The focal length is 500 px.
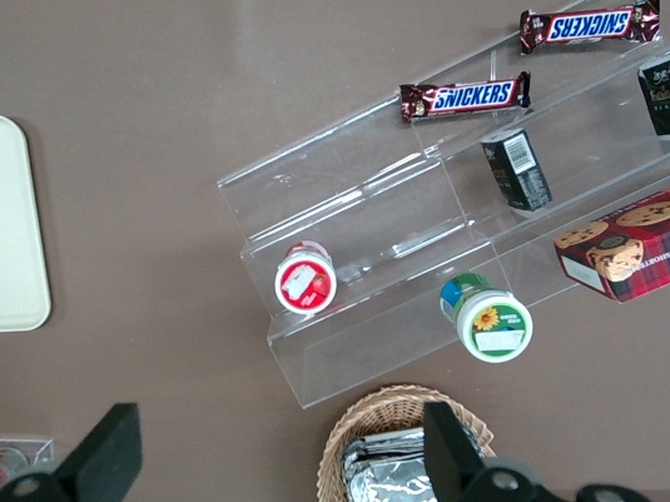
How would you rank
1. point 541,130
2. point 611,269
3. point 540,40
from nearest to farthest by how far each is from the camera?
point 611,269, point 540,40, point 541,130

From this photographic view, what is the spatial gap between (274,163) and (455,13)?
256 millimetres

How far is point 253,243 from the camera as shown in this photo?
1.887ft

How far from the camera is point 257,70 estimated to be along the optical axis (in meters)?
0.55

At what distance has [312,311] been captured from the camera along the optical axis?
414 millimetres

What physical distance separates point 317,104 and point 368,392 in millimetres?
355

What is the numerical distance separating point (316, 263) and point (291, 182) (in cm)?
18.9

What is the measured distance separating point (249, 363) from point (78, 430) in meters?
0.24

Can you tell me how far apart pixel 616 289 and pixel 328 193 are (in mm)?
306

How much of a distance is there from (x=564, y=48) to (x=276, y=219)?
1.207 ft

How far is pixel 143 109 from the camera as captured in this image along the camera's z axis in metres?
0.55

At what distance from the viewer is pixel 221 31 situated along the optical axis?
0.54 meters

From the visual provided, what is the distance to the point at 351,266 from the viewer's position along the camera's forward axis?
58.9cm

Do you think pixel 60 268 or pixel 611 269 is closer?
pixel 611 269

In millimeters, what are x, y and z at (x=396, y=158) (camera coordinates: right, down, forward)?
(70, -106, 567)

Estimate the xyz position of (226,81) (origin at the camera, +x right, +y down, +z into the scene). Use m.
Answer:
(-0.122, -0.190, 0.549)

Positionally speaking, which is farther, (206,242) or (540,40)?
(206,242)

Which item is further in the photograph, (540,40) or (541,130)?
(541,130)

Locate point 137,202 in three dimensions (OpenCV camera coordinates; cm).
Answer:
(-23.1, -5.7, 57.1)

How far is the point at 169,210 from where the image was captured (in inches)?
22.61

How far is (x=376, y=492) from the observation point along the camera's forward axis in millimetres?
539

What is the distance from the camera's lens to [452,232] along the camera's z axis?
1.914 feet

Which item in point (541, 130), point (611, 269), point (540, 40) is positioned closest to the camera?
point (611, 269)
